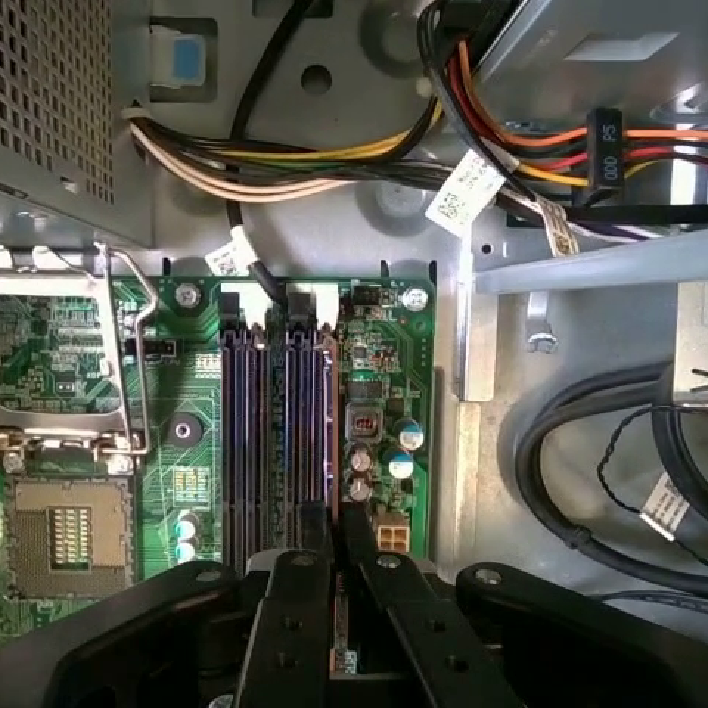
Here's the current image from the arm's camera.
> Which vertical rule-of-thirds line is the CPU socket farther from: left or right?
right
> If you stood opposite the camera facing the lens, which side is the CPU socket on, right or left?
right
